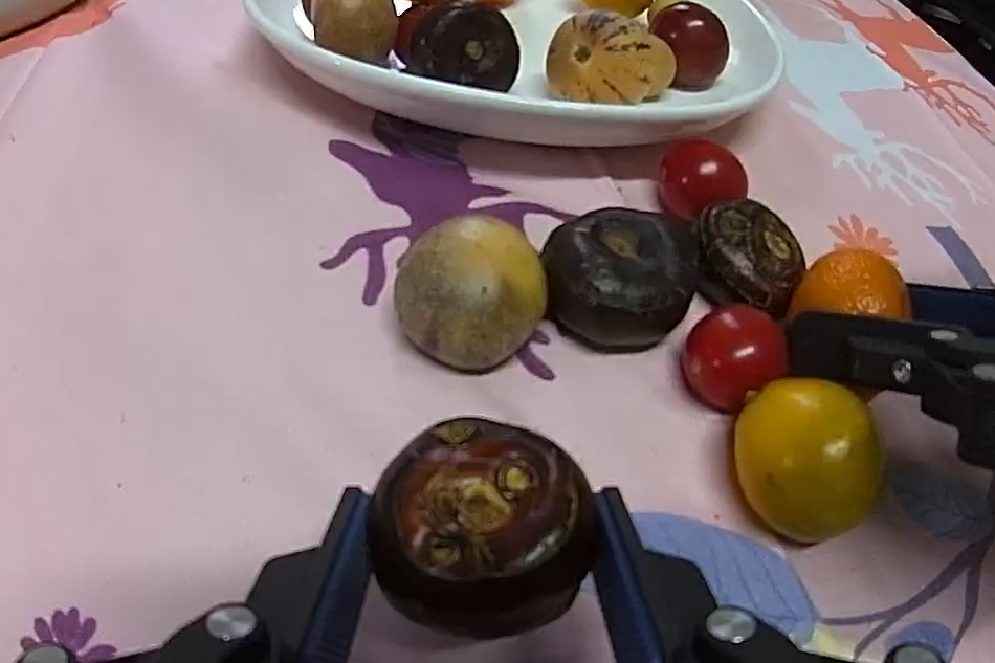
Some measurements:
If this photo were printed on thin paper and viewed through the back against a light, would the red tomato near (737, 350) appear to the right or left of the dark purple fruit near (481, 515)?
left
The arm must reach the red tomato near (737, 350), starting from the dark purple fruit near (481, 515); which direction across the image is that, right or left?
right
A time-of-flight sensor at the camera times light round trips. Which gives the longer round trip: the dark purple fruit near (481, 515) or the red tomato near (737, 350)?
the red tomato
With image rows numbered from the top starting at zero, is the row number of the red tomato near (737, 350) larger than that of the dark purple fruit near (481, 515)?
no
